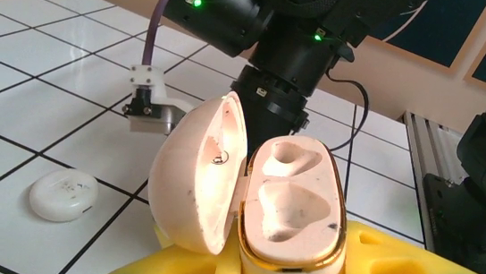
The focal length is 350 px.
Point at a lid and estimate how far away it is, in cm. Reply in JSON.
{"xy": [199, 164], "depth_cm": 6.7}
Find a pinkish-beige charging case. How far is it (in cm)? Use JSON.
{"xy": [289, 208], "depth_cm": 8.1}
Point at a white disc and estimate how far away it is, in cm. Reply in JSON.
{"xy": [64, 194], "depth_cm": 28.0}
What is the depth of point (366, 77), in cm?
70.1
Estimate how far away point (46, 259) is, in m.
0.254
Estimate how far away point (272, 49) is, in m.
0.254
